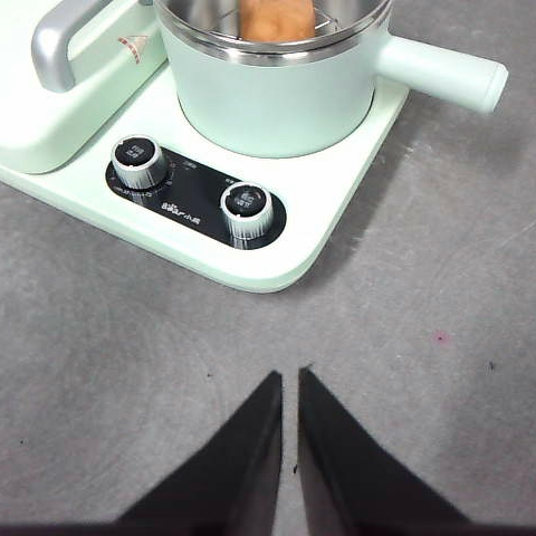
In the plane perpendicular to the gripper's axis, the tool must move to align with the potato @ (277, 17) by 0.7cm left and 10.3cm up.
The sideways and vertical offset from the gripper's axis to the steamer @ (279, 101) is 0.6cm left and 5.5cm up.
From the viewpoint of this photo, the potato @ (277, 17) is 31.9cm away.
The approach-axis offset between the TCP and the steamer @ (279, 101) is 22.9cm.
